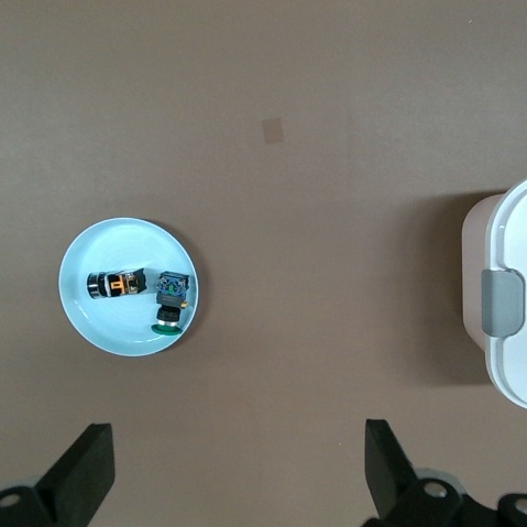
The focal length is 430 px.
Prompt: In the left-right direction, how far is the orange switch from the fingers? No need to be exact.
Response: Estimate: 182 millimetres left.

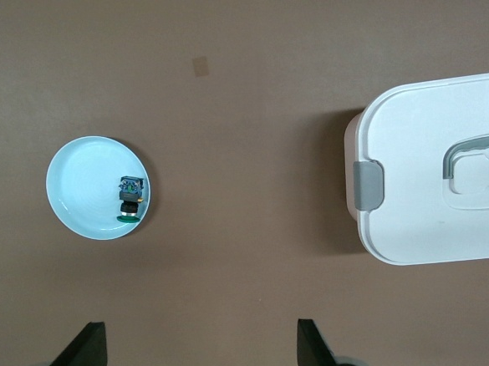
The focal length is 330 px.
Prompt: In the left-right direction, how far is the box @ x=422, y=167 from the fingers? No need to be exact.
Response: Estimate: 261 millimetres right.

